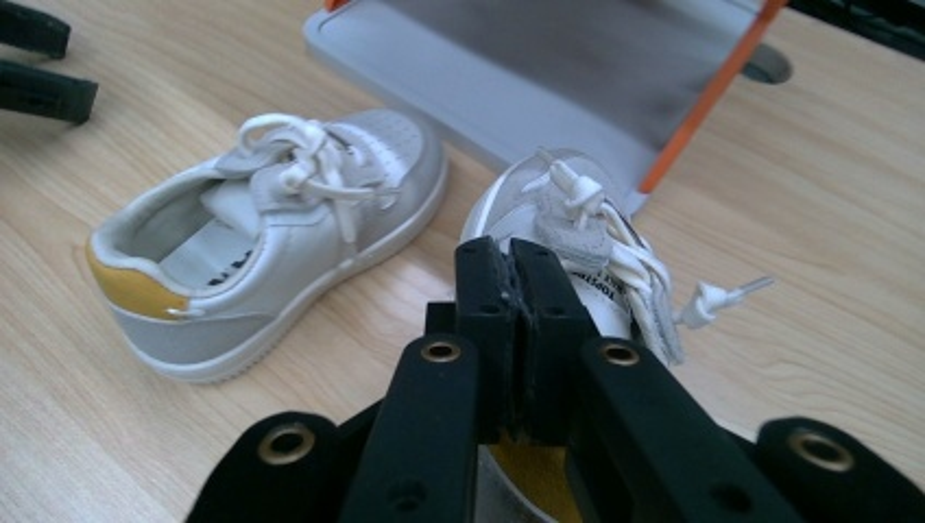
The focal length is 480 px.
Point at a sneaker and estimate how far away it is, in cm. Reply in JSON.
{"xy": [232, 245], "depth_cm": 19.5}
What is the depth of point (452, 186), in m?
0.261
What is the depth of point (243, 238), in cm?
19.5
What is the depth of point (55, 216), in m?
0.234
